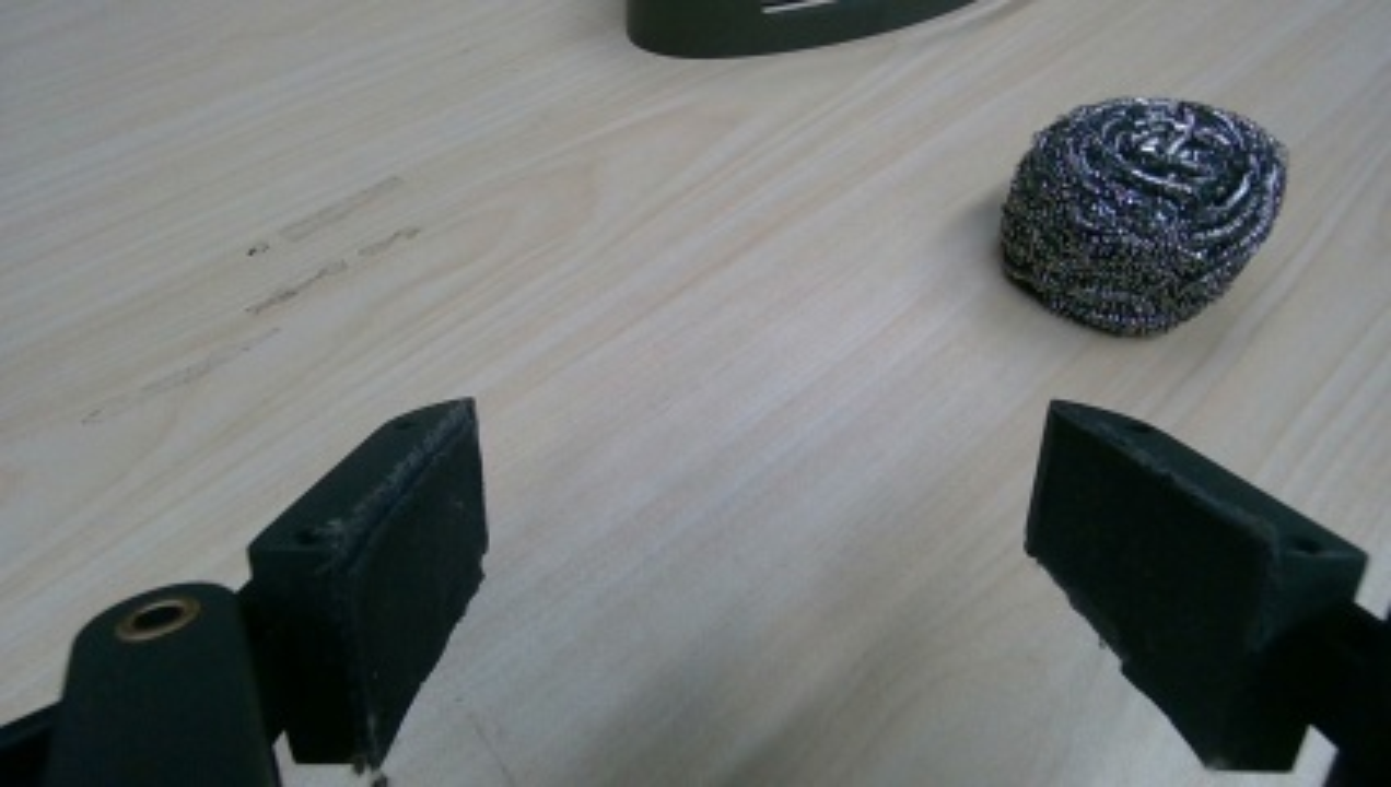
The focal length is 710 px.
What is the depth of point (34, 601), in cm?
15.0
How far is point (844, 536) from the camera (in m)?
0.154
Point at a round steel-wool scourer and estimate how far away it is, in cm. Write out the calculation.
Position in the image: (1146, 188)
Endpoints: (1102, 325), (1176, 104)
Size in the image = sqrt((1176 - 1102)^2 + (325 - 104)^2) = 233 px
Physical size ≈ 5.5 cm
Depth = focal length * physical size / size in the image = 710 * 5.5 / 233 = 16.8 cm
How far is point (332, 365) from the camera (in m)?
0.185
